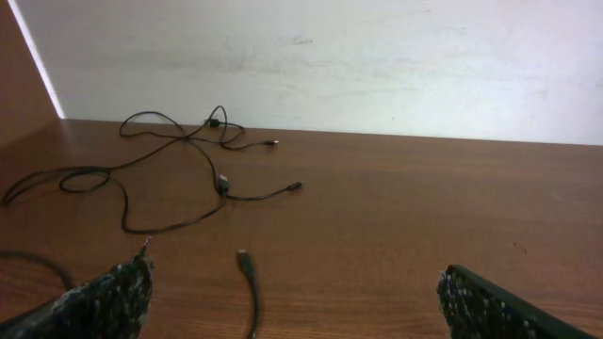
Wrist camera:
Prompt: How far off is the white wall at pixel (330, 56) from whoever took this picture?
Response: It's 55.7 centimeters away.

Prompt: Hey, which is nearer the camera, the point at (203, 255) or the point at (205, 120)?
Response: The point at (203, 255), it seems.

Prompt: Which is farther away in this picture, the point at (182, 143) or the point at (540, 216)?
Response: The point at (182, 143), it's more distant.

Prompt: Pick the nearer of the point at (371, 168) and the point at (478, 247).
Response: Closer: the point at (478, 247)

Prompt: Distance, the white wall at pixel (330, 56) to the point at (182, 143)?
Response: Just about 31.3 centimeters.

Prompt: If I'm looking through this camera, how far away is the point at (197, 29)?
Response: Close to 55.0 centimeters.

